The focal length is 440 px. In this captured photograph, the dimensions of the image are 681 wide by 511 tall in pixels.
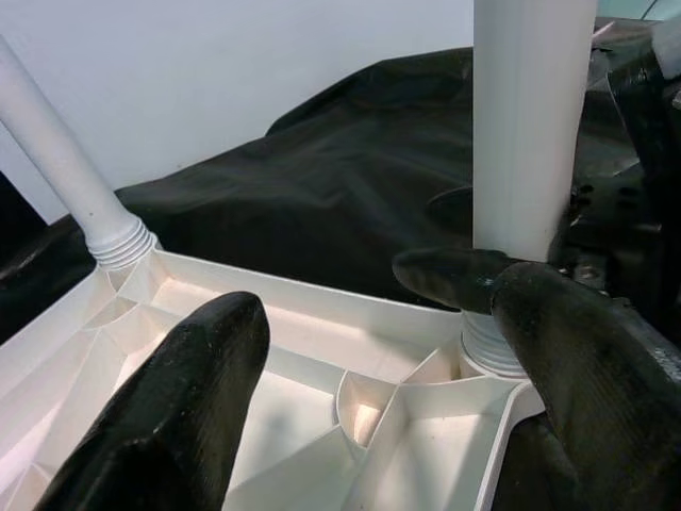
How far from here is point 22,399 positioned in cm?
27.0

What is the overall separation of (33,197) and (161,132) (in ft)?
0.52

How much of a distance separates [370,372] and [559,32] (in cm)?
18.0

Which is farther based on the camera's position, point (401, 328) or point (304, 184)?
point (304, 184)

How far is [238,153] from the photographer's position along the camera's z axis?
1.728 feet

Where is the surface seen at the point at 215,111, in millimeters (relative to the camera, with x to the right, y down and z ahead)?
(-165, -186, 552)

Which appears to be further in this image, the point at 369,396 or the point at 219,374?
the point at 369,396

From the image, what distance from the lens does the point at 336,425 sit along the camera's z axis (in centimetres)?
20.9

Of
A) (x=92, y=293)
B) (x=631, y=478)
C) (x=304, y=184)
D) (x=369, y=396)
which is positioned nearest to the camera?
(x=631, y=478)

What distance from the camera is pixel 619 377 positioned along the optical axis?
0.206 ft

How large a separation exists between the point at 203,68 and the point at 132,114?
0.10 meters

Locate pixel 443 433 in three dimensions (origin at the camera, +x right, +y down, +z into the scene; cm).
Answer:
(4.8, 8.6, 20.8)

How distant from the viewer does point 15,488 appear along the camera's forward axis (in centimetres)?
22.5

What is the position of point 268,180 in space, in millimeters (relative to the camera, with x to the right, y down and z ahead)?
(-81, -81, 464)

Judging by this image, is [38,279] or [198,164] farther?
[198,164]

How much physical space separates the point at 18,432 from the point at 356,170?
339 mm

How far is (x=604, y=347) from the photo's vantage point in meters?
0.07

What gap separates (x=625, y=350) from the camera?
0.207 feet

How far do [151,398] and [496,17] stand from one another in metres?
0.13

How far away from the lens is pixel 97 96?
482mm

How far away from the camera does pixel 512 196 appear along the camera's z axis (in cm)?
15.5

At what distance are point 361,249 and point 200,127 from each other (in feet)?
1.07

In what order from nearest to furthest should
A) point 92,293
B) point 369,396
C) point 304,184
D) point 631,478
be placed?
point 631,478 → point 369,396 → point 92,293 → point 304,184
